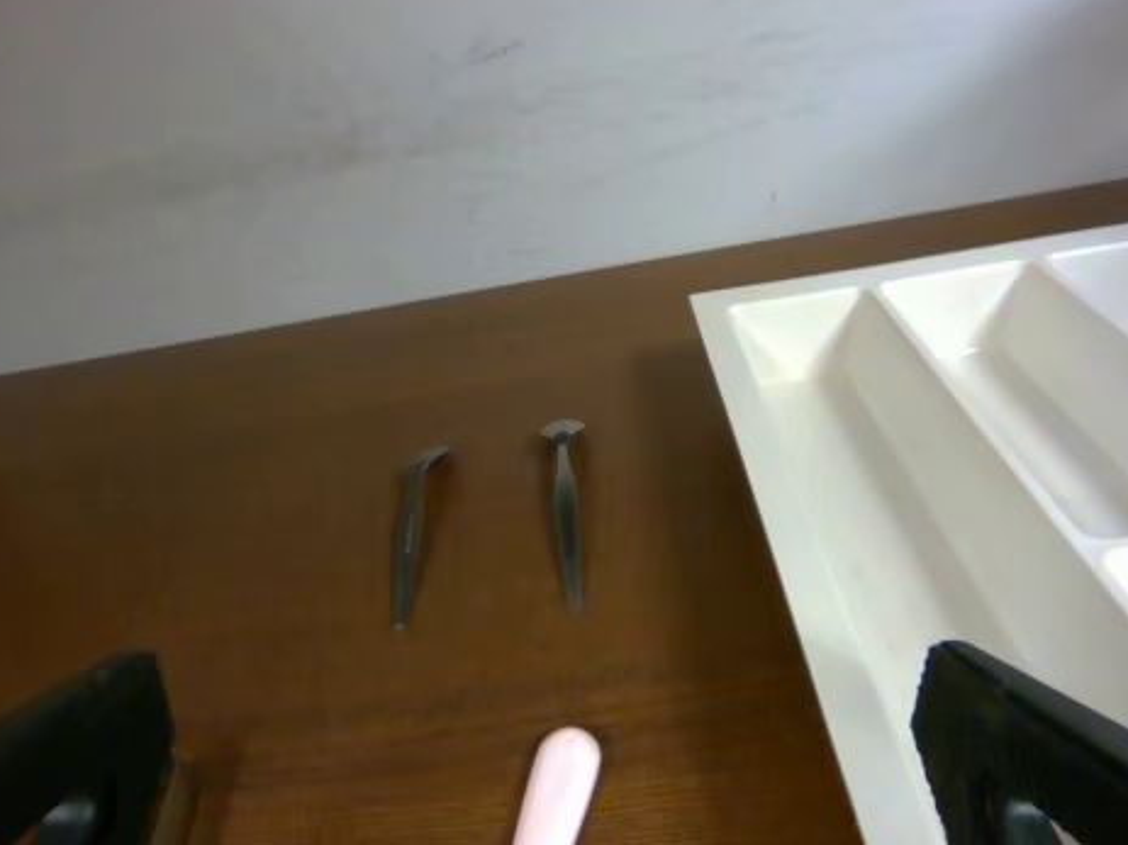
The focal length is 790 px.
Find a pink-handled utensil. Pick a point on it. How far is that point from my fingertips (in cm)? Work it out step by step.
Where the fingertips would meet: pixel (541, 688), depth ≈ 9.5 cm
Pink-handled utensil: pixel (564, 773), depth ≈ 25.6 cm
Forward = object depth - fingertip depth = 25.6 - 9.5 = 16.1 cm
Right of the fingertips ≈ 0.6 cm
Down from the fingertips ≈ 8.5 cm
Distance = √(forward² + right² + down²) = √(16.1² + 0.6² + 8.5²) = 18.2 cm
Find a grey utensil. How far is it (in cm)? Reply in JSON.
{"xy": [408, 541], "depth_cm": 37.7}
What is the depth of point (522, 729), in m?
0.28
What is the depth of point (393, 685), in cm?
30.8
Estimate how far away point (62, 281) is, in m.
0.62
